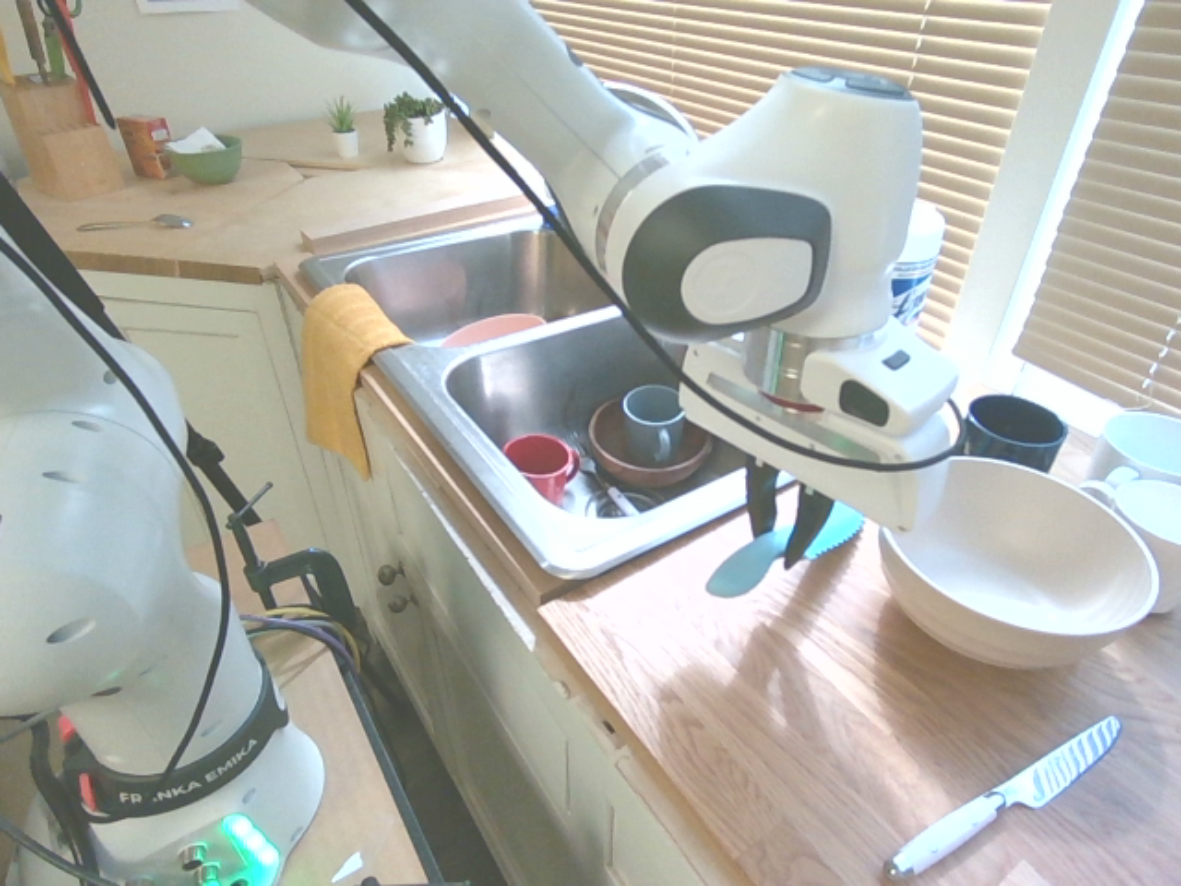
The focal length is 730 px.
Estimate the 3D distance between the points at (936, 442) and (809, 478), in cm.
9.1
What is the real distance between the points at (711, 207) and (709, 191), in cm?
0.8
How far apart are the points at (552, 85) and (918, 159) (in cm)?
19.9
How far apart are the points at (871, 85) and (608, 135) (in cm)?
14.6
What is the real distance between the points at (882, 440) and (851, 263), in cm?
10.5
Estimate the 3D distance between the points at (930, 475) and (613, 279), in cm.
22.0
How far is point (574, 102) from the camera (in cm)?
41.8
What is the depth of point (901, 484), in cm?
43.6
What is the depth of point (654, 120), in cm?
43.0
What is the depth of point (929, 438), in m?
0.425
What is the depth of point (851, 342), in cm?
42.1
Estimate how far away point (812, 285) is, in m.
0.379
